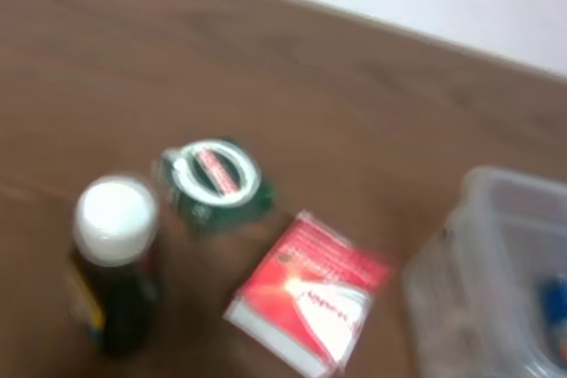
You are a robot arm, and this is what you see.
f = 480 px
[INFO] width across the red-and-white box located at (310, 291) (cm): 6.8
